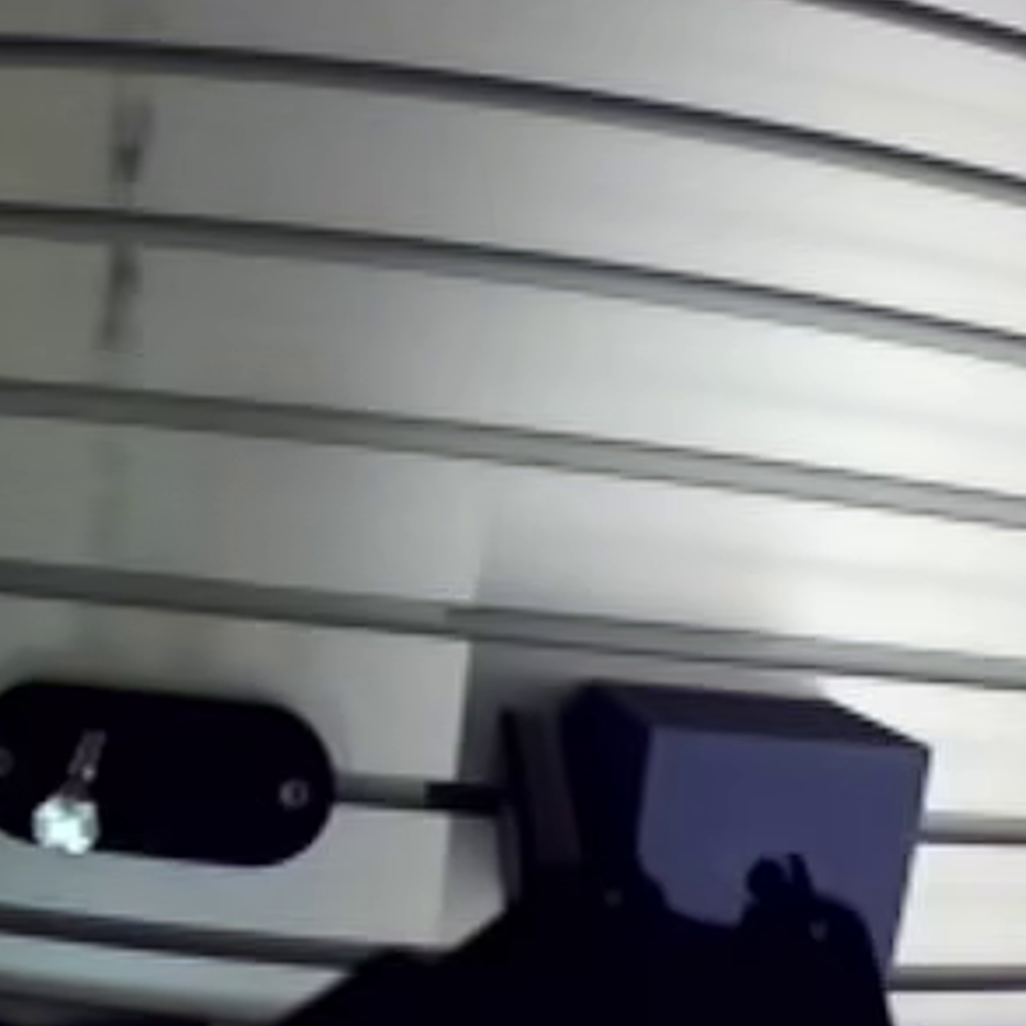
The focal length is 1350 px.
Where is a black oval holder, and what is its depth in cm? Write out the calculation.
Location: (208, 768)
Endpoints: (140, 856), (156, 696)
Apparent span = sqrt((156 - 140)^2 + (856 - 696)^2) = 161 px
Physical span ≈ 4.4 cm
Depth = focal length * physical span / apparent span = 1350 * 4.4 / 161 = 36.9 cm
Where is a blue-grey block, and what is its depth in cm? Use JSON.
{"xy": [723, 782], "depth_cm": 31.1}
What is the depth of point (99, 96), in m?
0.352
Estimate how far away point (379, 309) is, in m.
0.363
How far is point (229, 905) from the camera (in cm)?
37.5
